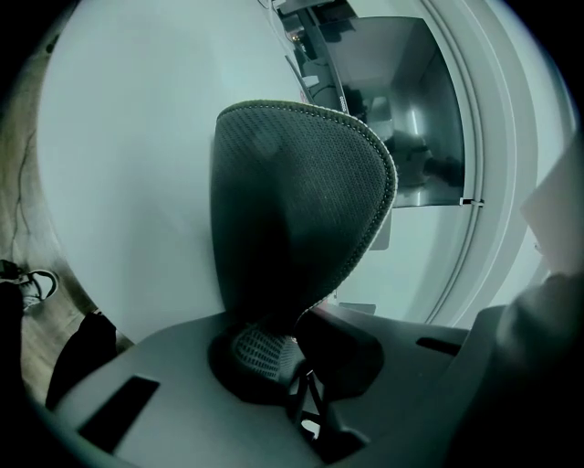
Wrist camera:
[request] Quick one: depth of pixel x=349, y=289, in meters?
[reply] 1.092
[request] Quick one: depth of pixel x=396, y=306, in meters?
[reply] 1.040
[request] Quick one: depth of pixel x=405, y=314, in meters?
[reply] 1.056
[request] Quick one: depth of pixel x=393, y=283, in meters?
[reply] 0.945
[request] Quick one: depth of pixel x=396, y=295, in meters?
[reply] 0.987
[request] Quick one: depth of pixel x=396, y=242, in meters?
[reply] 0.805
